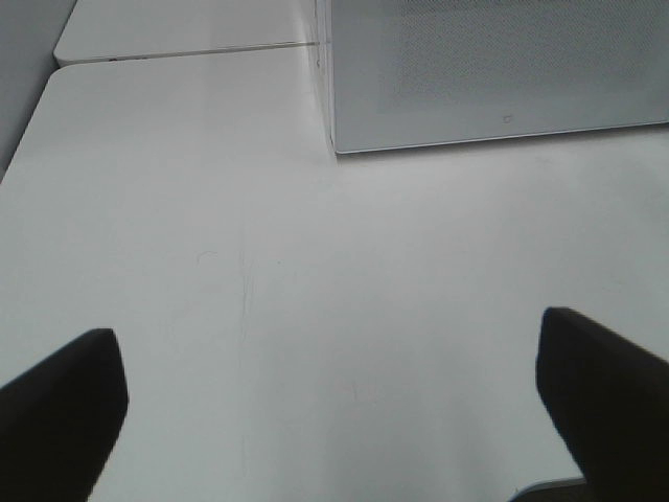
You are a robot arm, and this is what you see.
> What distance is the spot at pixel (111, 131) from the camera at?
59.1 centimetres
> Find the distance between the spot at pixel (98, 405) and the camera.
10.8 centimetres
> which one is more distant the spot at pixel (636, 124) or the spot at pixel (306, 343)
the spot at pixel (636, 124)
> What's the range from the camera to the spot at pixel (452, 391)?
36.9 centimetres
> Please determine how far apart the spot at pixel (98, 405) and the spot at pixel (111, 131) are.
54.4 centimetres
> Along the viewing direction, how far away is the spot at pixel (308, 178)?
52.4 centimetres
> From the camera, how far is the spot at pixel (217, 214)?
49.5 centimetres
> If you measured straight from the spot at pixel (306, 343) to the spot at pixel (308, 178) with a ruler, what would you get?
18.8 centimetres
